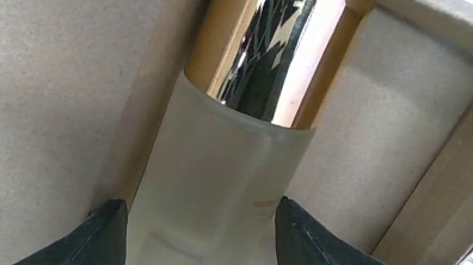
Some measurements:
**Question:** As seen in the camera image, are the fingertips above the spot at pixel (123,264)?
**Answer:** yes

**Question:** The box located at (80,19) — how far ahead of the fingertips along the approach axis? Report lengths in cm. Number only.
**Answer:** 0.8

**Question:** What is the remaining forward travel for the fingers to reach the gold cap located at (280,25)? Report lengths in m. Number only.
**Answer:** 0.014

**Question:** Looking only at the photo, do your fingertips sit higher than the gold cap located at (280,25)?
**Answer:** no

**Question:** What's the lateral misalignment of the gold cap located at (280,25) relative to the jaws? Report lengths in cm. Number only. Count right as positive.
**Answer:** 1.9

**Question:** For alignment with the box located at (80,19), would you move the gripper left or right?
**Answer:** left

